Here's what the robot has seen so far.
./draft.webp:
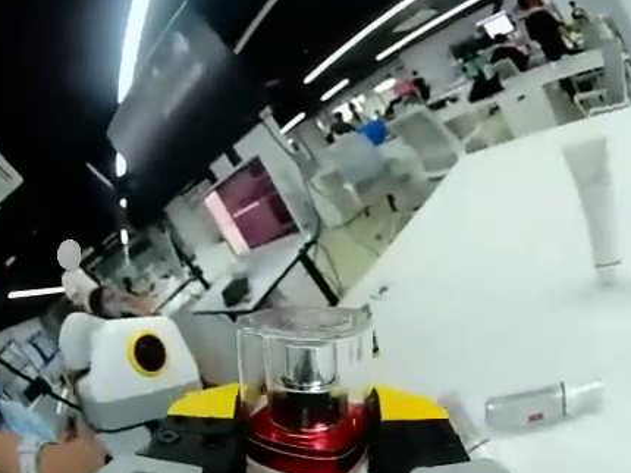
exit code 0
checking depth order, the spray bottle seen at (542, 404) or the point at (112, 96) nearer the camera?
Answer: spray bottle seen at (542, 404)
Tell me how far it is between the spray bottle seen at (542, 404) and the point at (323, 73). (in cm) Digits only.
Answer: 561
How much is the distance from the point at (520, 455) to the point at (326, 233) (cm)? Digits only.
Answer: 391
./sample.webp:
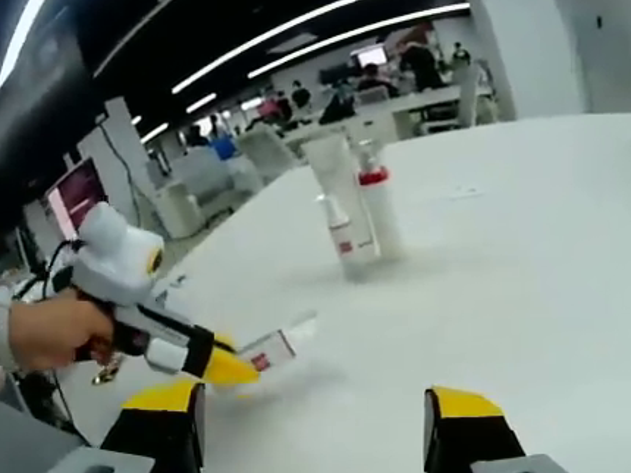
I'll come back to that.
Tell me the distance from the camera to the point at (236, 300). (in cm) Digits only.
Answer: 49
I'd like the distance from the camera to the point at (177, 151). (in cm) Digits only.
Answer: 494
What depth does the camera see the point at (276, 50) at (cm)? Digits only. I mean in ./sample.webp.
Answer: 493
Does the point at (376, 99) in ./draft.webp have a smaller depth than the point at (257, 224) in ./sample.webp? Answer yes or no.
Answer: No.
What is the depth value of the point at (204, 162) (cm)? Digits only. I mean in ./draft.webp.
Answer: 74
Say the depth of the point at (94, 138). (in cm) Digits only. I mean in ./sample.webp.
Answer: 360
